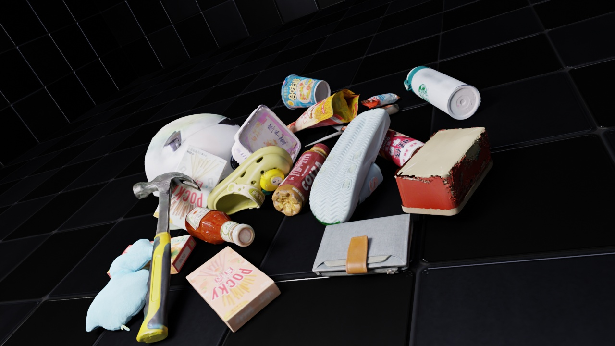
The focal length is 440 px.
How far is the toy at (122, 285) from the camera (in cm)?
73.4
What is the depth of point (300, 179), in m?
0.799
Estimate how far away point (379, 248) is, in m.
0.591
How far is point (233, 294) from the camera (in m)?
0.645
